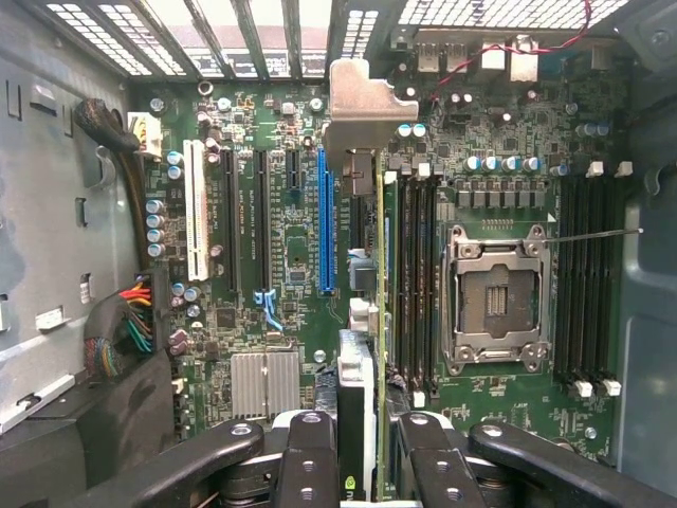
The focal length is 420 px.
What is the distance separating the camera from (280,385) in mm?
277

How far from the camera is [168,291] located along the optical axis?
0.864ft

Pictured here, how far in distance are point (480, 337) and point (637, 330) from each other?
10.6 centimetres

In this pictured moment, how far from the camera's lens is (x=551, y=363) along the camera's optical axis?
29.2 centimetres

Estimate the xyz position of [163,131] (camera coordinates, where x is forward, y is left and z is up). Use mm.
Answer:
(262, 110, 80)

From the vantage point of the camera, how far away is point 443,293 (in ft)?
0.916

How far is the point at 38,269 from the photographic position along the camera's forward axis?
0.174 metres

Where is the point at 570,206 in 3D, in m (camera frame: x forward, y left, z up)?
(0.281, -0.159, 0.035)

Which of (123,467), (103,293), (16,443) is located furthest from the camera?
(103,293)

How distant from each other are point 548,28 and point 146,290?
0.279 meters

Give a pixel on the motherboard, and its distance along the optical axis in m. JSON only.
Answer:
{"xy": [297, 255], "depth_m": 0.275}

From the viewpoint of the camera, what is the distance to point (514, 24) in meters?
0.230

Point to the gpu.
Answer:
(359, 370)

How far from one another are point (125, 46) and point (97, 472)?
197 mm

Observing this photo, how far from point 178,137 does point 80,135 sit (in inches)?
2.55

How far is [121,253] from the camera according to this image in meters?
0.246

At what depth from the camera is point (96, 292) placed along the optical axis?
21.9cm

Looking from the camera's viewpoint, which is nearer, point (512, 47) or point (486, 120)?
point (512, 47)
